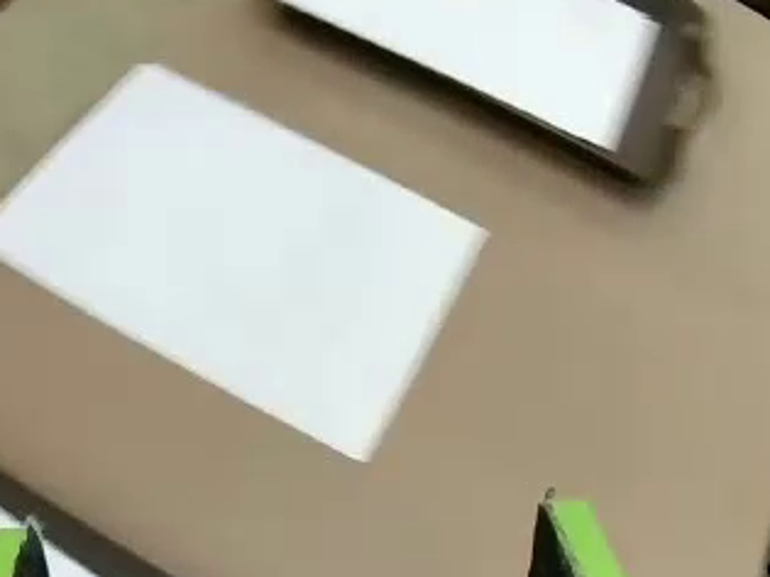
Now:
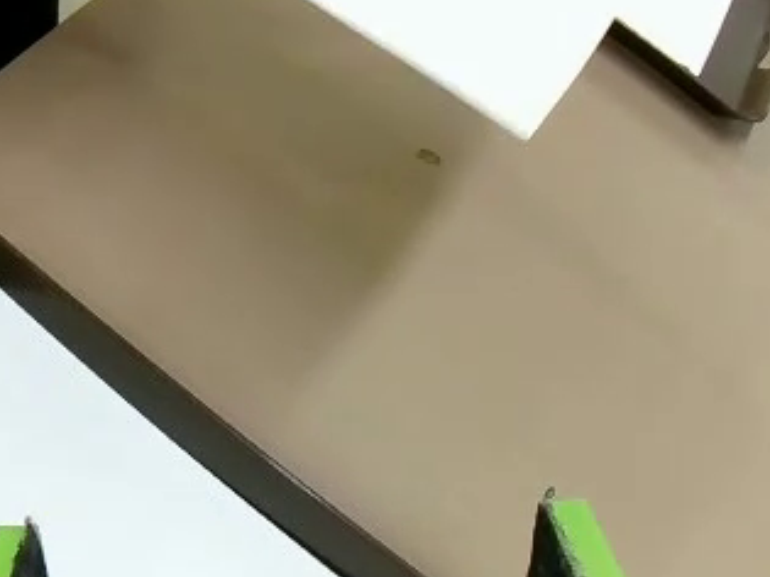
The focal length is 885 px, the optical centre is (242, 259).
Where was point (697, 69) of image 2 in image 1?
[604, 140]
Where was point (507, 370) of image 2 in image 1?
[439, 479]
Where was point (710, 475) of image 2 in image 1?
[658, 543]
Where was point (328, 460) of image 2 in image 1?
out of view
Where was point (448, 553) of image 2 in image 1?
out of view
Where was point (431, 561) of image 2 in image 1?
out of view
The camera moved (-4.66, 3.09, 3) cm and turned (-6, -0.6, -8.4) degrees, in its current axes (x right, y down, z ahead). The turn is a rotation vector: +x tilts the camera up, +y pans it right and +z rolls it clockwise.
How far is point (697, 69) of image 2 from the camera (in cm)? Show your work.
Match in image 1: (604, 140)
Lens distortion: too large to triangulate
Estimated depth ≈ 65.2 cm
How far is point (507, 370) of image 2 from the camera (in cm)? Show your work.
Match in image 1: (439, 479)
Lens distortion: too large to triangulate
Estimated depth ≈ 50.2 cm
